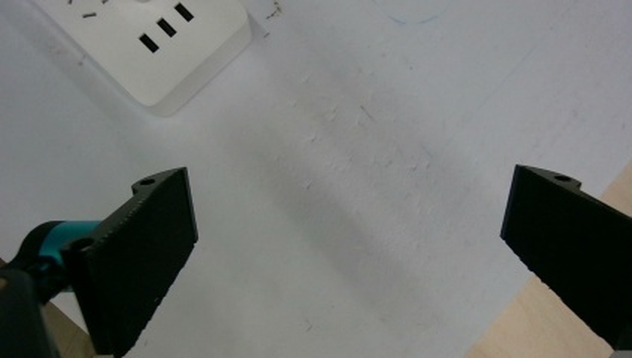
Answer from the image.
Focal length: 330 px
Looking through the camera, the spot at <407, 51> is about 23.9 centimetres away.
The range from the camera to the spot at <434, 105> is 24.0 centimetres.
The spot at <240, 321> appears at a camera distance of 21.9 centimetres.
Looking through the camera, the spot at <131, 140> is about 21.3 centimetres away.
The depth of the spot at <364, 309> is 23.0 centimetres.
